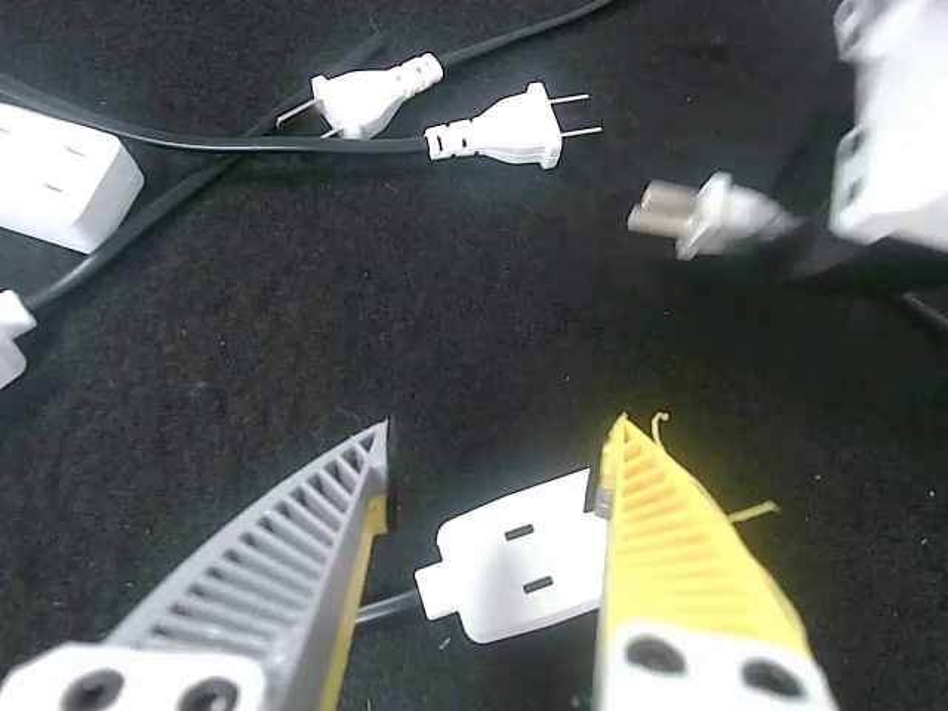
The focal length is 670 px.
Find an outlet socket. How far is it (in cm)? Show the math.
Location: (511, 571)
Endpoints: (493, 501), (536, 630)
Apparent span = √((536 − 493)² + (630 − 501)²) = 136 px
Real span ≈ 2.8 cm
Distance from the camera = focal length × real span / apparent span = 670 × 2.8 / 136 = 13.8 cm
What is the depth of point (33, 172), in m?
0.17
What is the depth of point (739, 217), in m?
0.17
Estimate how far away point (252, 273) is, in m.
0.19
